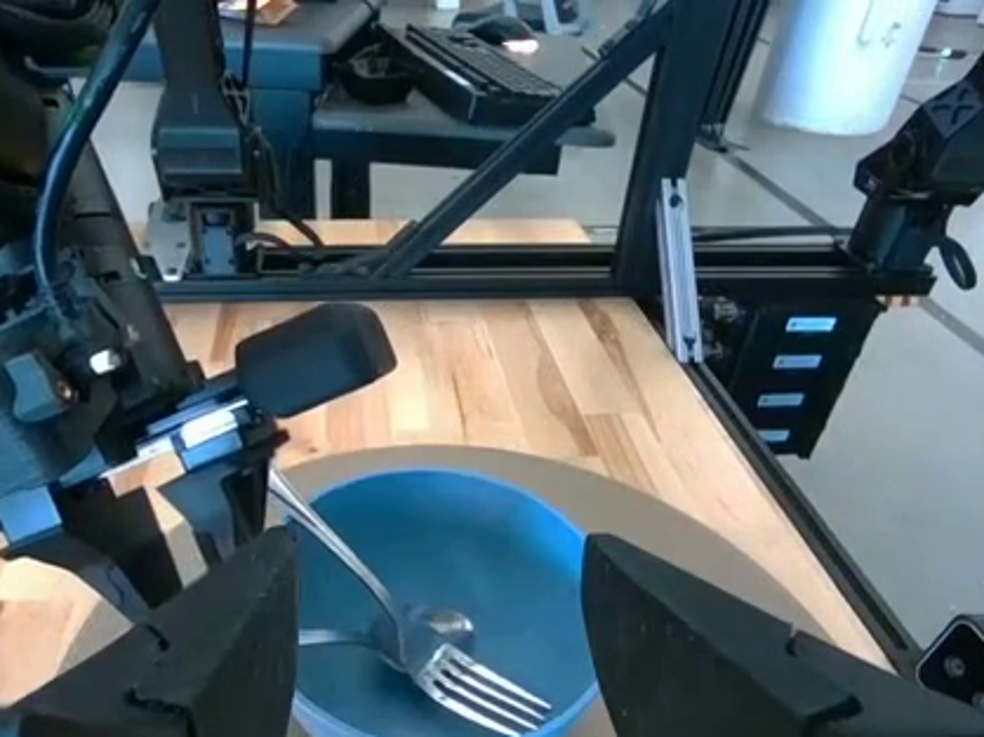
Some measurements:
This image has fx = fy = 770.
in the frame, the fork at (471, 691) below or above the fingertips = below
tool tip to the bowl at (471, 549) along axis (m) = 0.238
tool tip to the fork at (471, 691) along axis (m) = 0.180
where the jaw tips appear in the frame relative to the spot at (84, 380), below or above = below
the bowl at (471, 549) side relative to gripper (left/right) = right
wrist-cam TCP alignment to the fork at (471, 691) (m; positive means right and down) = (0.029, 0.167)
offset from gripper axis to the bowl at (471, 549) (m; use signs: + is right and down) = (0.034, 0.129)
